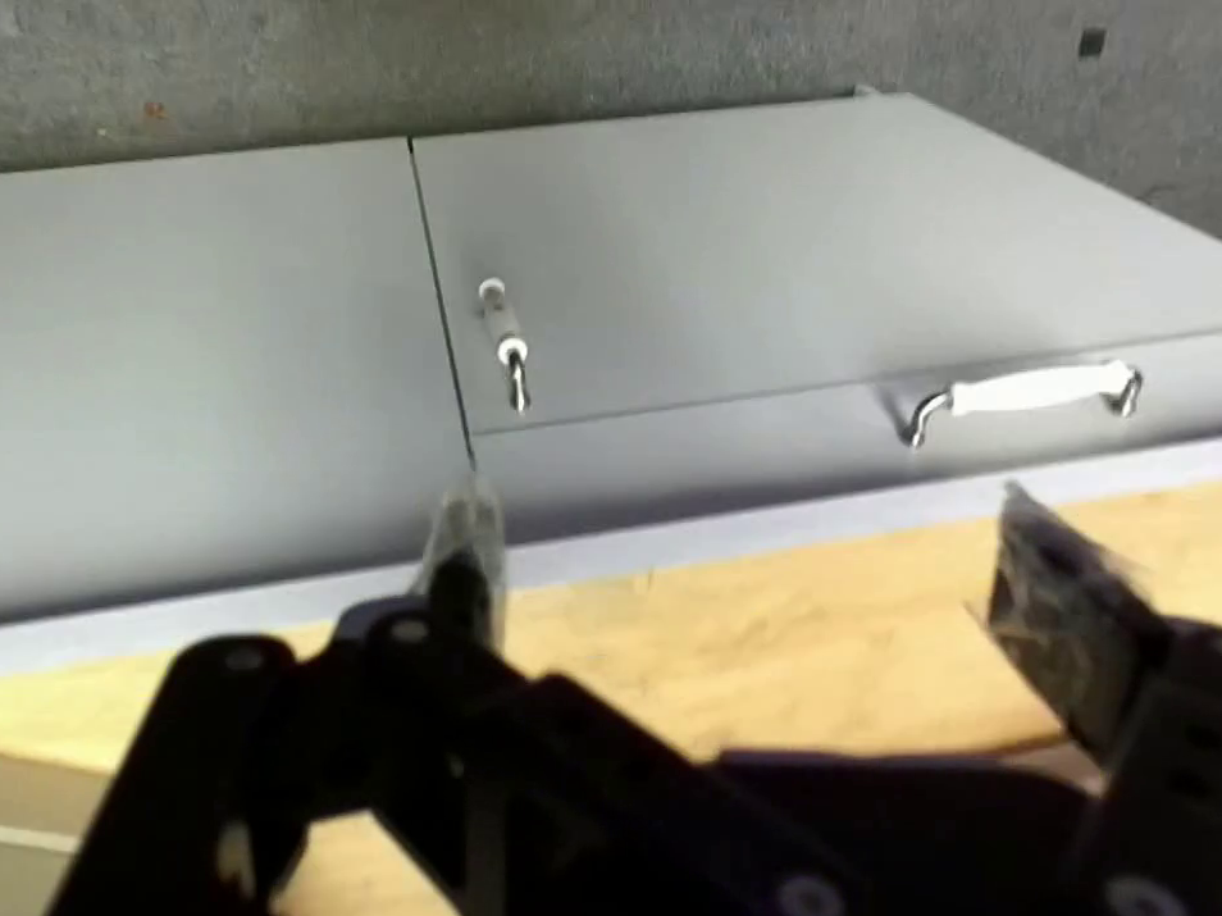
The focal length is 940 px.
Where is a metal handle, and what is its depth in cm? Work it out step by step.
Position in the image: (1038, 388)
Edges: (912, 418), (1142, 384)
Size in pixels = sqrt((1142 - 912)^2 + (418 - 384)^2) = 232 px
Physical size: about 12.5 cm
Depth = focal length * physical size / size in pixels = 940 * 12.5 / 232 = 50.6 cm
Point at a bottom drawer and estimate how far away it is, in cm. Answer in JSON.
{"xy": [730, 456], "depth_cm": 49.0}
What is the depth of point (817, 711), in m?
0.491
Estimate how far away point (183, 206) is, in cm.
86.7
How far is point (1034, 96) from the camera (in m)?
1.355
